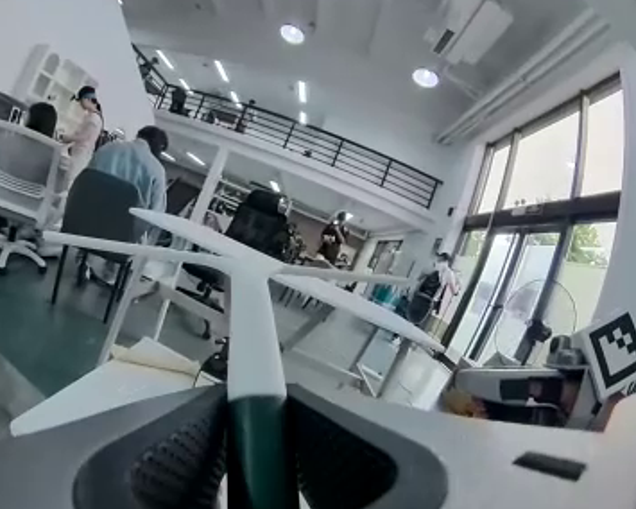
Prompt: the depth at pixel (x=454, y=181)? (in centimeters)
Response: 593.1 centimeters.

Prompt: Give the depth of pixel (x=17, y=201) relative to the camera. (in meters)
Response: 0.899 meters.

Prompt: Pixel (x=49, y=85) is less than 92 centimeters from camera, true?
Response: No.

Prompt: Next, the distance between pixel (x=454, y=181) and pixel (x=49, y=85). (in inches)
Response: 286.4 inches.

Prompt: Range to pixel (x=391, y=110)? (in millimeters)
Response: 6503 millimeters.

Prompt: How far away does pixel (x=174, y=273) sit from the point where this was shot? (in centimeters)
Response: 119.8 centimeters.

